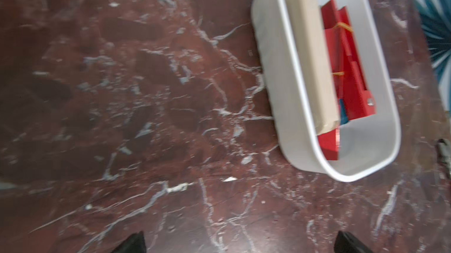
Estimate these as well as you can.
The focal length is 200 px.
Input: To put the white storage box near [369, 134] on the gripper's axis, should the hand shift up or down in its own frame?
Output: down
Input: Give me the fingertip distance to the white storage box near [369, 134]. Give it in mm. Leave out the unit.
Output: 264
